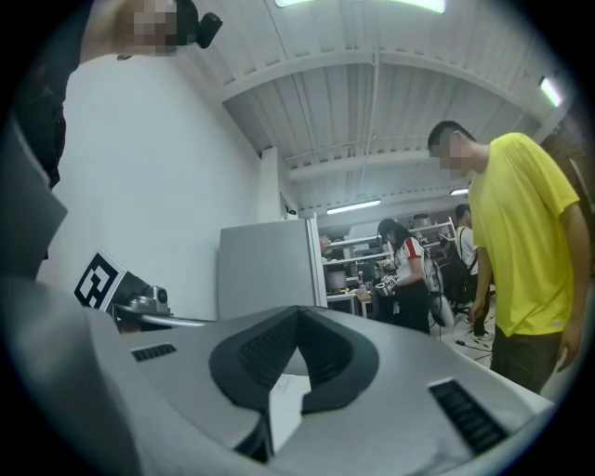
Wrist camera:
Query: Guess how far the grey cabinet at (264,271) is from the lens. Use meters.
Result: approximately 0.67 metres
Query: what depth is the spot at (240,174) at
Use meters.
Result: approximately 1.22 metres
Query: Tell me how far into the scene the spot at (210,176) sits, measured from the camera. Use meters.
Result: approximately 0.85 metres
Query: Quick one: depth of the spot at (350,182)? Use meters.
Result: approximately 2.72 metres
